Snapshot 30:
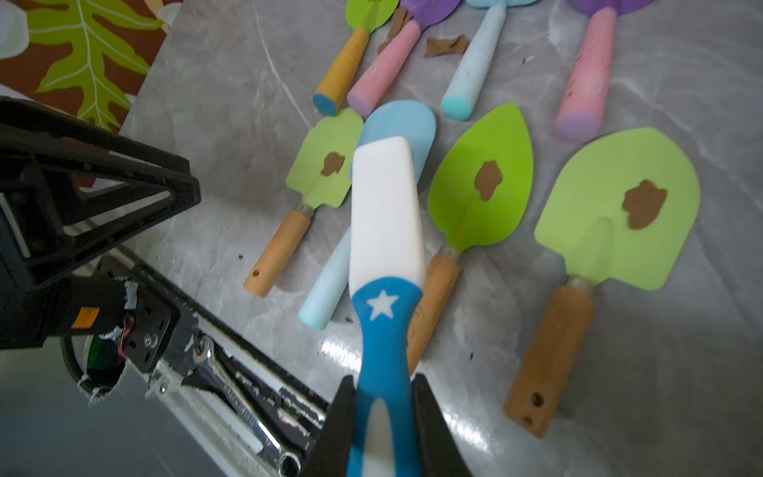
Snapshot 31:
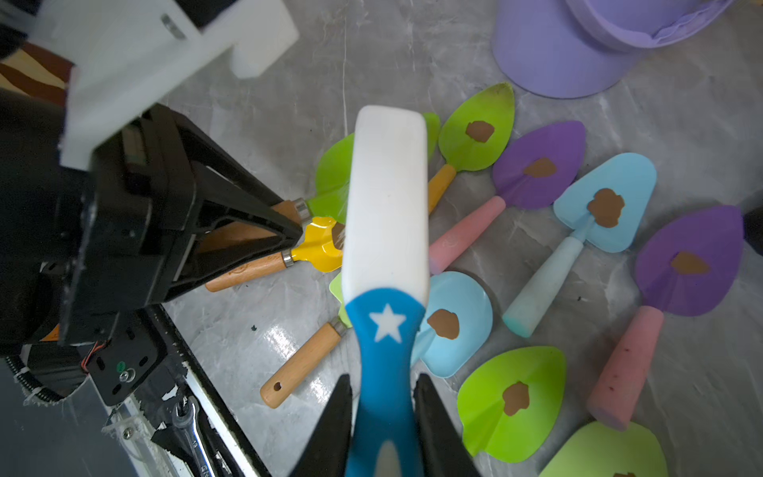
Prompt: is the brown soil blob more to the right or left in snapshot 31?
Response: right

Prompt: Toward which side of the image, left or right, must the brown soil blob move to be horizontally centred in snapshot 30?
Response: left

